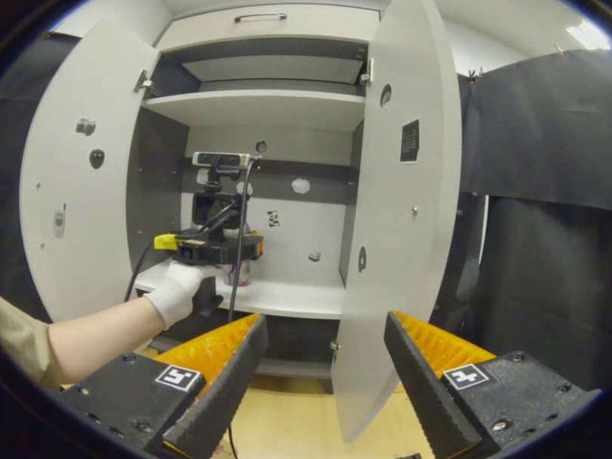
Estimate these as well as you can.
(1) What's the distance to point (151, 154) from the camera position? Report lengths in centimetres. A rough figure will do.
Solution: Approximately 47 centimetres
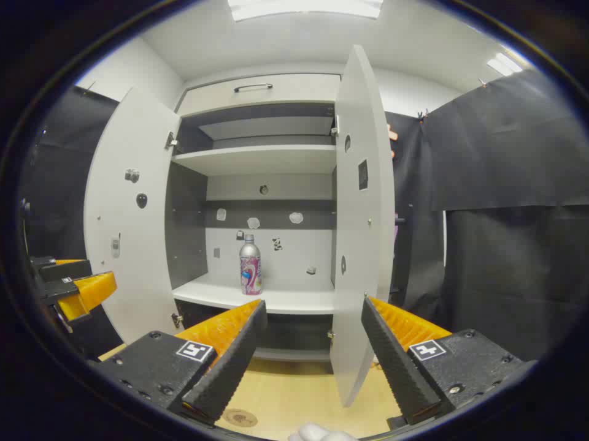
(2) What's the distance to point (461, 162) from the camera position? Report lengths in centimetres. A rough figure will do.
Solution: Approximately 67 centimetres
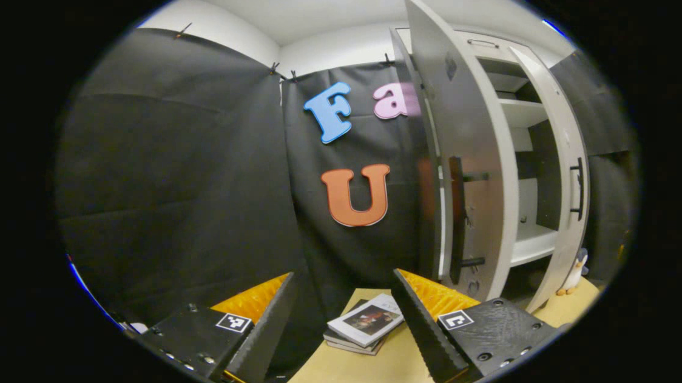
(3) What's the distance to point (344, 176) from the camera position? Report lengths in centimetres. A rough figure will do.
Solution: Approximately 92 centimetres
